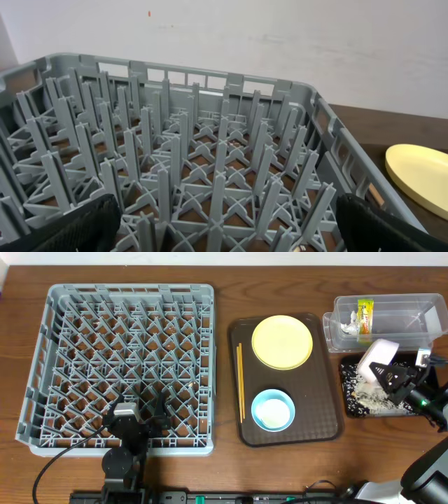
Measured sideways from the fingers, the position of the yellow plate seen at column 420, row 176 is 335 millimeters to the right.
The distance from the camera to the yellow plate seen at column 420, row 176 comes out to 386 millimeters.
